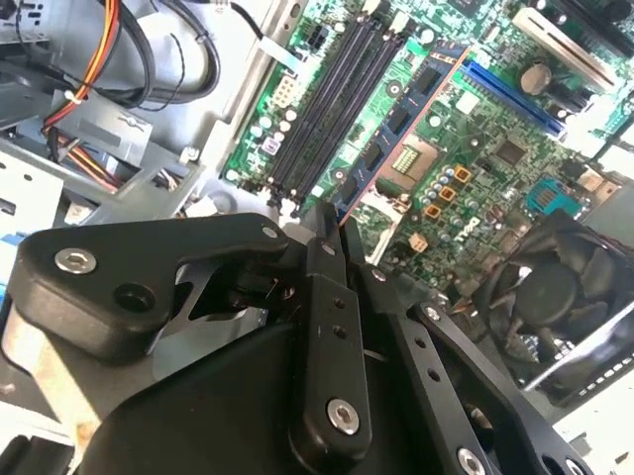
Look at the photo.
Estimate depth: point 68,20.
27.0 cm
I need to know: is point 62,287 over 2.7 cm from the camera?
yep
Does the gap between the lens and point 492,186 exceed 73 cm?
nope
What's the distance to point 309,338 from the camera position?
7.6 cm
